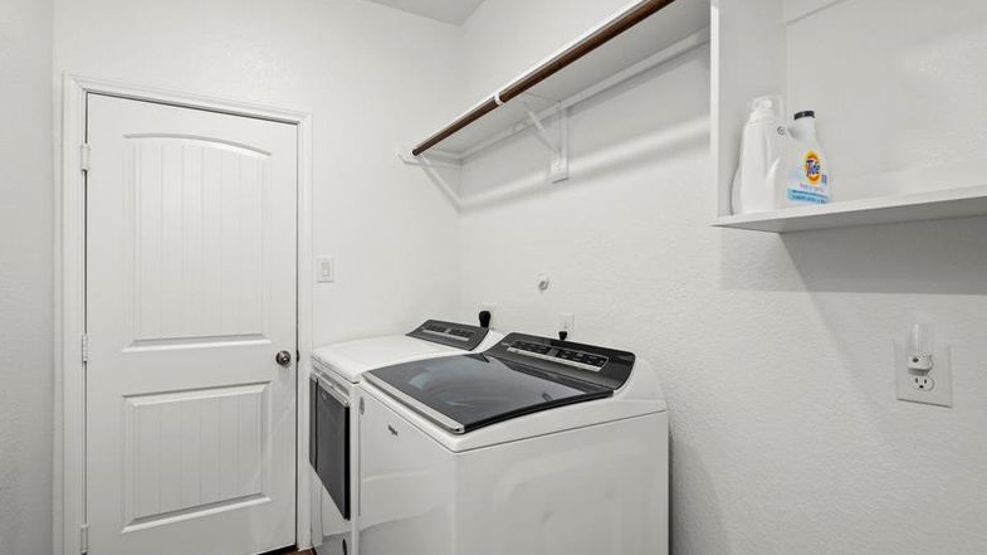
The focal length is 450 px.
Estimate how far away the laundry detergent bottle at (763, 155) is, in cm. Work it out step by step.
Edges: (764, 96), (757, 213)
Real size ≈ 23.8 cm
Apparent size = √((764 - 757)² + (213 - 96)²) = 117 px
Depth = focal length · real size / apparent size = 450 · 23.8 / 117 = 91.5 cm
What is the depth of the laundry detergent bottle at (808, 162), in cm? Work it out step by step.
Edges: (808, 109), (808, 204)
Real size ≈ 19.3 cm
Apparent size = 204 - 109 = 95 px
Depth = focal length · real size / apparent size = 450 · 19.3 / 95 = 91.4 cm
